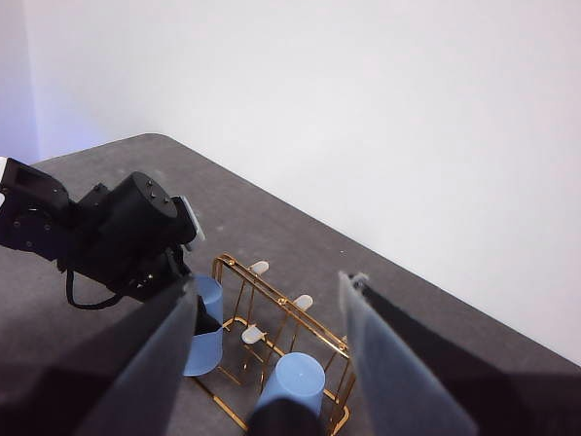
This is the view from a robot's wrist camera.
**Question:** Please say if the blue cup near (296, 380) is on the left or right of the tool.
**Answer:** Right.

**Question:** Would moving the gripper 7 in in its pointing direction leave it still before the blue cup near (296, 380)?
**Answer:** Yes.

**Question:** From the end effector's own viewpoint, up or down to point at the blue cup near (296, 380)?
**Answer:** Down.

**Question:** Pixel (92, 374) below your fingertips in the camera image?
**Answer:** Yes.

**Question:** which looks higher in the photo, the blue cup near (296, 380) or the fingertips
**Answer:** The fingertips.

